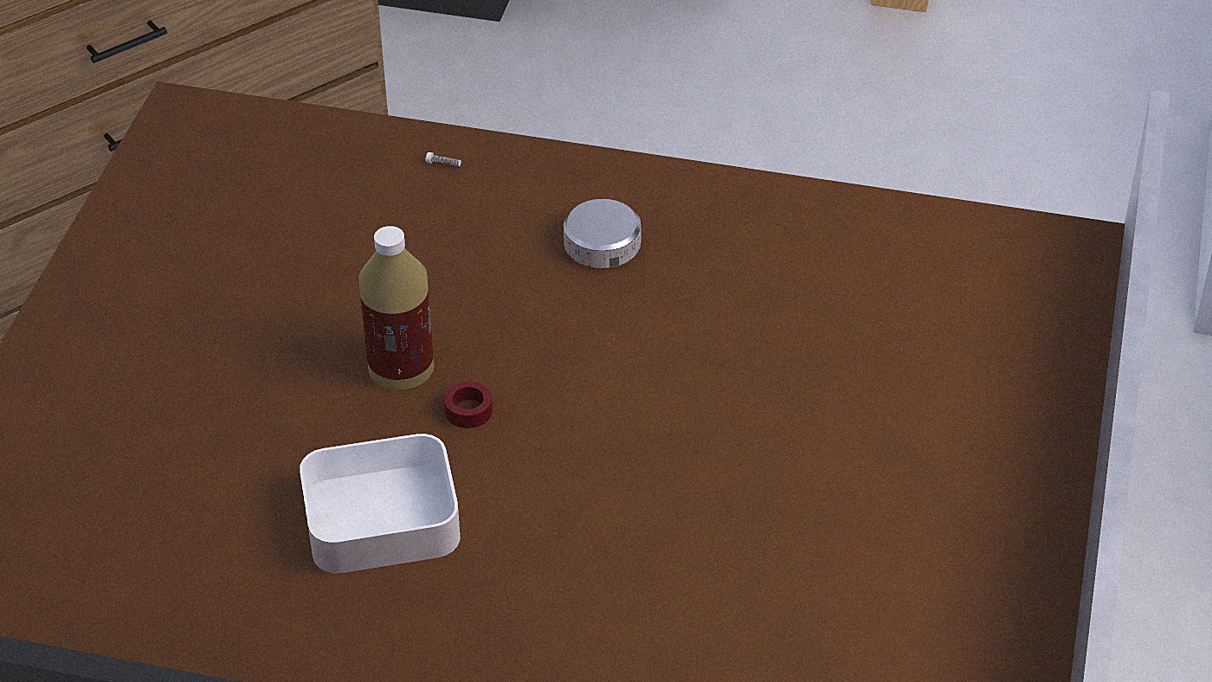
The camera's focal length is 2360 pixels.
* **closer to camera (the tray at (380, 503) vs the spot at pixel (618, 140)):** tray at (380, 503)
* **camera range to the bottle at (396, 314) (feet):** 7.8
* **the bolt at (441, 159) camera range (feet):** 8.9
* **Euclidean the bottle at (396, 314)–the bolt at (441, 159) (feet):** 1.2
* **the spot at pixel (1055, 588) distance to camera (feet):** 7.4
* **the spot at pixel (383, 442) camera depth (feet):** 7.7
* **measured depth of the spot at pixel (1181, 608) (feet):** 11.2
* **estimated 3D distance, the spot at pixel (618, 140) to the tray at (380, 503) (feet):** 6.3
